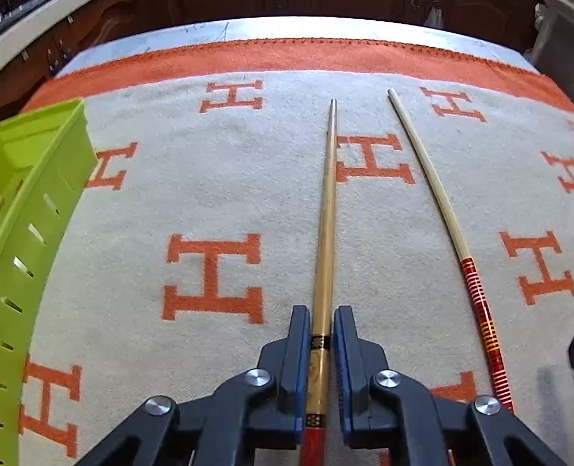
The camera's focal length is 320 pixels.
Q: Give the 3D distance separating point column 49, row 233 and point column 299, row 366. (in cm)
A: 15.5 cm.
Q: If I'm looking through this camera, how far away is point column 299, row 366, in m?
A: 0.088 m.
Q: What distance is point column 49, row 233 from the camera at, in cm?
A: 14.5 cm.
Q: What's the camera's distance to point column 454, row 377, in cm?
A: 11.1 cm.
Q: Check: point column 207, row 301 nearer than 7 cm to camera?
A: Nope.
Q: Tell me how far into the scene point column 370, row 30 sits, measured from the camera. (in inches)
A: 12.5 in.
